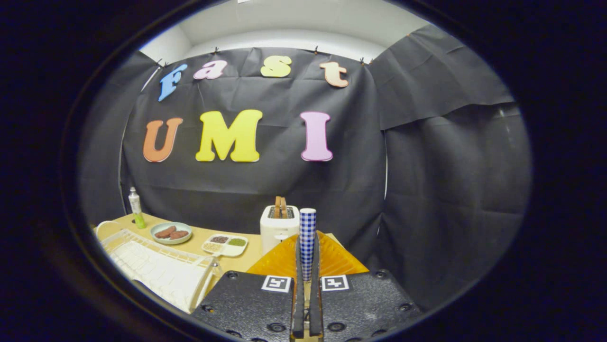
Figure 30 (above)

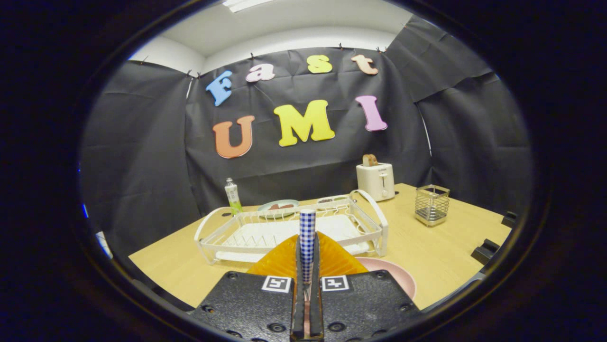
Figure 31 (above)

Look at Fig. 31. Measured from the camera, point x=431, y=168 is 871 millimetres away.
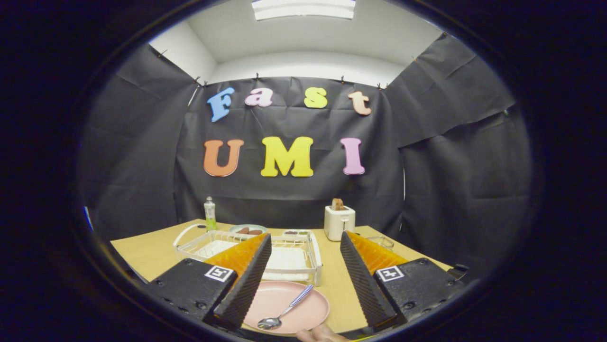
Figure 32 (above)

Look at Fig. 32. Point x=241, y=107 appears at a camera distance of 1008 millimetres.
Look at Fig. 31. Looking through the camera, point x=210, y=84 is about 843 millimetres away.
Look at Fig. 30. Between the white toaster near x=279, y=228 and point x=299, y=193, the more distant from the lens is point x=299, y=193.
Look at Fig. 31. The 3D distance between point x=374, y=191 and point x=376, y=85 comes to 932 millimetres.
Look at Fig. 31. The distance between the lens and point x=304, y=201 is 794 millimetres.
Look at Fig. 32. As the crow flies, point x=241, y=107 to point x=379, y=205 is 1366 millimetres.
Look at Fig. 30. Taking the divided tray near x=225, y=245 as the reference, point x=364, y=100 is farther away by 410 millimetres.
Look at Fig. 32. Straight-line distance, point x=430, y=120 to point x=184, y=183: 1828 millimetres.
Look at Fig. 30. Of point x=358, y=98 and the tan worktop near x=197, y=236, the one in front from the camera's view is the tan worktop near x=197, y=236.
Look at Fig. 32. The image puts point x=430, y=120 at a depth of 710 millimetres.
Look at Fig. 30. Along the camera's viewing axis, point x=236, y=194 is 683 millimetres out.
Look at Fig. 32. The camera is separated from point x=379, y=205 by 1029 millimetres.
